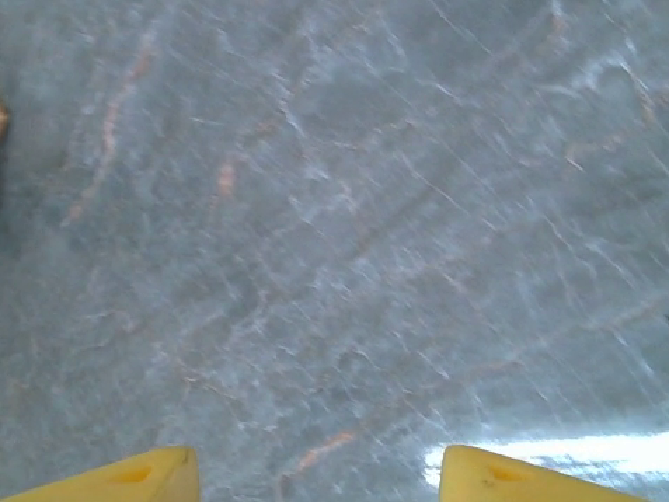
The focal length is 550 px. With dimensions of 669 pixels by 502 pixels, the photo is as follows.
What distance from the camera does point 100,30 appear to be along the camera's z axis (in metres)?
0.363

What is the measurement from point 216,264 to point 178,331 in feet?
0.222

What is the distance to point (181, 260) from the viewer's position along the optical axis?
36.4 centimetres

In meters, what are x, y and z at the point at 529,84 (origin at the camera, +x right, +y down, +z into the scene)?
(0.080, -0.068, 0.229)

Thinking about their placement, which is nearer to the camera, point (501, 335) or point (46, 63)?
point (501, 335)

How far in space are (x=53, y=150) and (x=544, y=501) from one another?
1.445 ft

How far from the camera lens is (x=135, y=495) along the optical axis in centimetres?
7.0

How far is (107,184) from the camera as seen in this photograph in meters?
0.391

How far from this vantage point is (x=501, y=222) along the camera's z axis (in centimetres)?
24.6

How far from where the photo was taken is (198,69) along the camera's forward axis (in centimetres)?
32.3

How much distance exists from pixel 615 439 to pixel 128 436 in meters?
0.364

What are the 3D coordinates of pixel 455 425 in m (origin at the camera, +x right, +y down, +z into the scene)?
(0.061, 0.089, 0.278)

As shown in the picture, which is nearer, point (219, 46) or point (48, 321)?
point (219, 46)

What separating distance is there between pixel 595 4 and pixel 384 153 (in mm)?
105

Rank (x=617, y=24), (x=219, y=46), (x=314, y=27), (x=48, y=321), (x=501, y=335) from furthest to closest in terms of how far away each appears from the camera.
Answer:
1. (x=48, y=321)
2. (x=219, y=46)
3. (x=314, y=27)
4. (x=501, y=335)
5. (x=617, y=24)

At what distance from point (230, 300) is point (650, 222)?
23.3cm

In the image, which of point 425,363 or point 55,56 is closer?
point 425,363

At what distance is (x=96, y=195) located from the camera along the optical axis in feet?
1.316

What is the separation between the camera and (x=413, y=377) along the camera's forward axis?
0.937 feet

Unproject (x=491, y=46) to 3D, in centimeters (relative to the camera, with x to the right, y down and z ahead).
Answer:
(6.6, -8.6, 23.4)

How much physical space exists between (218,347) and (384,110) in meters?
0.192

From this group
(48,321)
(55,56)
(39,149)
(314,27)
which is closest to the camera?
(314,27)

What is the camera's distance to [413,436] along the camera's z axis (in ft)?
0.960
